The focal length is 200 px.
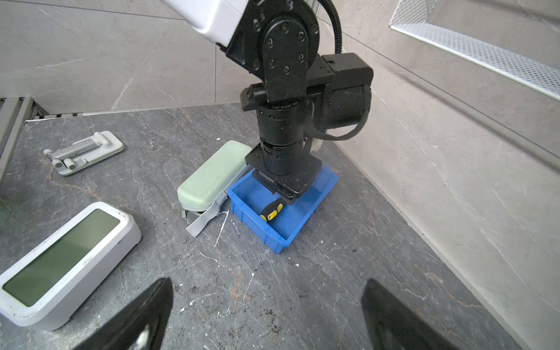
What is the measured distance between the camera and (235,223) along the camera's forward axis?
36.1 centimetres

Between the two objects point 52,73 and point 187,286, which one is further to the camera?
point 52,73

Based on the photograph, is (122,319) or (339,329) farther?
(339,329)

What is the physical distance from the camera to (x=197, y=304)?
0.896 ft

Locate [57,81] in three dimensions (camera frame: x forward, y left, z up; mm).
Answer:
(472, 513, 206)

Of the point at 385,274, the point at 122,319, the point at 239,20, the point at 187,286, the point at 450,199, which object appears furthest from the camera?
the point at 450,199

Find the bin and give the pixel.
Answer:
(282, 234)

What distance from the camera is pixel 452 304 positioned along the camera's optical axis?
13.56 inches

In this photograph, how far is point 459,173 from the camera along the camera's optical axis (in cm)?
37.1

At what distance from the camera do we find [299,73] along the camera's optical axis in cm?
15.8

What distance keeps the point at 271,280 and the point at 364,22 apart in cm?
57.4

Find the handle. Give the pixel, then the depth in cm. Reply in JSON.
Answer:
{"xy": [271, 210], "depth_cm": 35.3}

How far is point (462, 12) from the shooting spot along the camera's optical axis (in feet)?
1.081

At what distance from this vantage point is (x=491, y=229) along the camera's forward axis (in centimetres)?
34.7

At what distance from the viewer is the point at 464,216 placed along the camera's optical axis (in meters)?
0.376

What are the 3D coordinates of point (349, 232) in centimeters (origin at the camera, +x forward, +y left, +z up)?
(39.7, -16.1, -11.3)

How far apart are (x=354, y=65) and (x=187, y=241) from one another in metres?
0.326

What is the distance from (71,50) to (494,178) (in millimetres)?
885

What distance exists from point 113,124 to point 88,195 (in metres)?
0.196
